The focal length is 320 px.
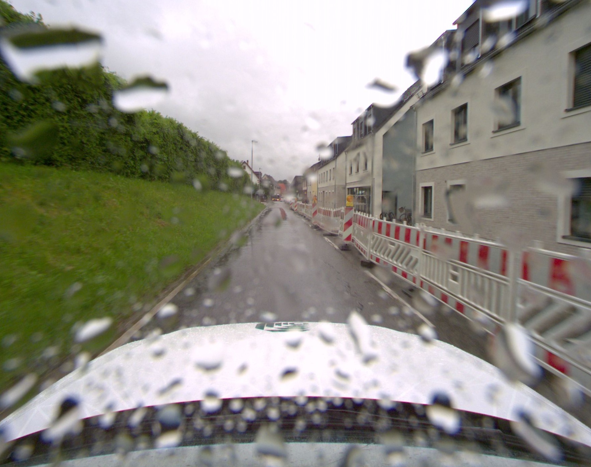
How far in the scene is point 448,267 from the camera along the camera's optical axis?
4.46 meters

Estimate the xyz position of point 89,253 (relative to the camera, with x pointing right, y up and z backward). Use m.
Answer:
(-3.39, -0.32, -5.20)

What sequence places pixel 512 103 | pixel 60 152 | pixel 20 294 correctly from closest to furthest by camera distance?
pixel 20 294
pixel 60 152
pixel 512 103

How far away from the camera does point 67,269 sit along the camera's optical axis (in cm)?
432

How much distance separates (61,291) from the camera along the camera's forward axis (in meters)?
3.86

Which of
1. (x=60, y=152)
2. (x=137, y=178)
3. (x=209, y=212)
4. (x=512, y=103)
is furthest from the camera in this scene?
(x=209, y=212)

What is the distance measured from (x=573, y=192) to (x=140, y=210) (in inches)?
413

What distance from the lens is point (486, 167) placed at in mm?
10460

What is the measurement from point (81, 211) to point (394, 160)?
20521 mm

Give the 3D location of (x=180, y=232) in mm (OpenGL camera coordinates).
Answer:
(-3354, 43, -9284)

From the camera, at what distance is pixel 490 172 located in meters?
10.3

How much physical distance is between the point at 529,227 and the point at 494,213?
1.42m

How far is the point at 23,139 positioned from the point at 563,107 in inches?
494

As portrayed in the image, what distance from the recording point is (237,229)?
15.3 m

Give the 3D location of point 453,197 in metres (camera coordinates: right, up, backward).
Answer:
(5.99, 1.40, -12.75)

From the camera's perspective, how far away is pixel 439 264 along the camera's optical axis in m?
4.70

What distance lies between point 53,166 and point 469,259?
9935 millimetres

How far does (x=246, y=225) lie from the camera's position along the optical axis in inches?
818

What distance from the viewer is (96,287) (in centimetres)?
425

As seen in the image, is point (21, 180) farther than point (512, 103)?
No

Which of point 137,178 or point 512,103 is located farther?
point 137,178

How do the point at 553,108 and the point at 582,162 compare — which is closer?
the point at 582,162

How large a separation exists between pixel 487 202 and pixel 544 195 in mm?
2206
